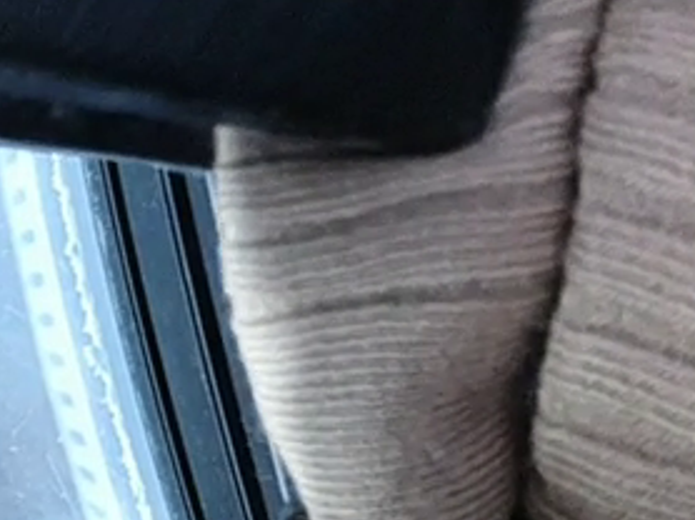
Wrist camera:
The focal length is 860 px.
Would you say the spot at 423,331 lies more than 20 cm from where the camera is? No.
